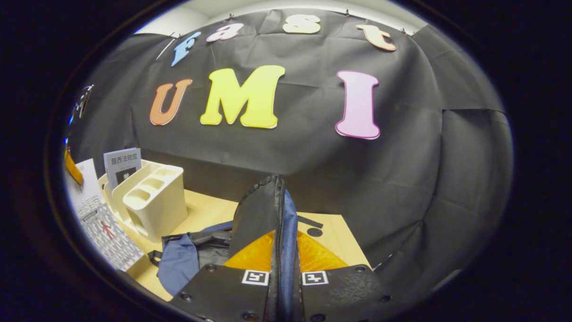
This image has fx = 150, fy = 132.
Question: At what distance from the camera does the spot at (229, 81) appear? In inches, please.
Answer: 22.4

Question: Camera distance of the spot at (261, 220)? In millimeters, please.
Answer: 150

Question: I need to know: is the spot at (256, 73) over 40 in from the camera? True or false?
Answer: False

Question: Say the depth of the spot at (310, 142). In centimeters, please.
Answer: 53.8

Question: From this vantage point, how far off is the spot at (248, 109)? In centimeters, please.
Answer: 56.6

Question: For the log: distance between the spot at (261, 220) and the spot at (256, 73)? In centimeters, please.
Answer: 64.0

